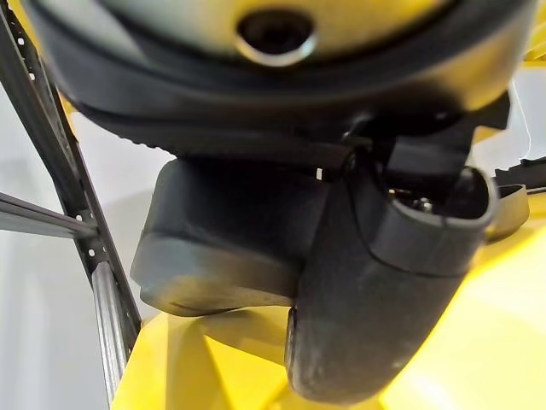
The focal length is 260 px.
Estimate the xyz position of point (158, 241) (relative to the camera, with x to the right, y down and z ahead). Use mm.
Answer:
(-38, 8, 78)

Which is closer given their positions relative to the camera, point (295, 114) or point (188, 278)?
point (295, 114)

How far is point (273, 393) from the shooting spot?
0.315ft

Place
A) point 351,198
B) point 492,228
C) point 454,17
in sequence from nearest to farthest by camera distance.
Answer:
1. point 454,17
2. point 351,198
3. point 492,228

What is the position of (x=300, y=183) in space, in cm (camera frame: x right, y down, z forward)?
(0.5, -1.0, 7.9)

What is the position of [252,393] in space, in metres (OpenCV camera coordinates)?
(-0.012, 0.067, 0.097)

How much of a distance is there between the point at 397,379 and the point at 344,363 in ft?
0.273

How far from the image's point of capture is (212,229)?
0.075 meters

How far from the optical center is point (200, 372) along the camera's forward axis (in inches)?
4.22

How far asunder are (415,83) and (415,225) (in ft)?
0.088

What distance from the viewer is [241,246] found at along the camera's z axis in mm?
76

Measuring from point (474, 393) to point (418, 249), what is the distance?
11.7cm

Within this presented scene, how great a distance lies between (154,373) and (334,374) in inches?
3.35

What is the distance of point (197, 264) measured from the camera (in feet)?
0.252

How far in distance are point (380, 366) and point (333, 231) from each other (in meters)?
0.040

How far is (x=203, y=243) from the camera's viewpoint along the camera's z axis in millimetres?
75

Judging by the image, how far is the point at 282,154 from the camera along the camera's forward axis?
65 mm

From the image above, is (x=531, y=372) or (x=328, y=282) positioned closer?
(x=328, y=282)

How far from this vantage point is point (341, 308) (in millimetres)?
64

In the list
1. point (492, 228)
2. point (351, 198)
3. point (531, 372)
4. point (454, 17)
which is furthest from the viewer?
point (492, 228)

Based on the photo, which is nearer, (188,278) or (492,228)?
(188,278)

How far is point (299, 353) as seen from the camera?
0.252ft
